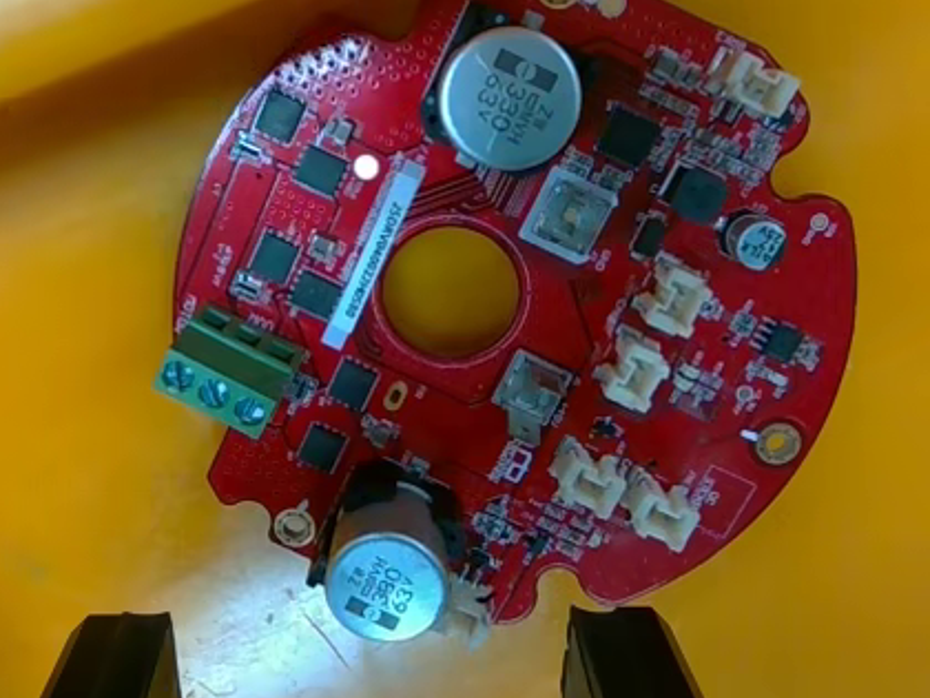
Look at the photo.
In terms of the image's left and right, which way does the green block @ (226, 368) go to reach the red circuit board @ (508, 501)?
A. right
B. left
A.
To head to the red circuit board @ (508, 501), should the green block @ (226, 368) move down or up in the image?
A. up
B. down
B.
